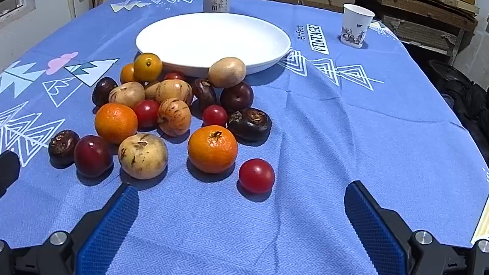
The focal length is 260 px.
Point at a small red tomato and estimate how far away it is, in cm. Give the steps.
Position in the image: (256, 172)
Edge pixels: (239, 176), (274, 176)
Apparent size = 274 − 239 = 35 px
Actual size ≈ 3.1 cm
Depth = focal length × actual size / apparent size = 260 × 3.1 / 35 = 23.0 cm
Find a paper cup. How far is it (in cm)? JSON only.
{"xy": [357, 19], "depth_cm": 47.8}
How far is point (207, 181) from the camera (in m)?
0.229
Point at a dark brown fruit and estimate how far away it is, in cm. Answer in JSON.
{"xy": [62, 146], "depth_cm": 21.5}
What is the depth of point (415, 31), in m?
1.238
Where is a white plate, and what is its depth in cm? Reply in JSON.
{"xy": [189, 43], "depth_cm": 44.8}
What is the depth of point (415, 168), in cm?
24.8
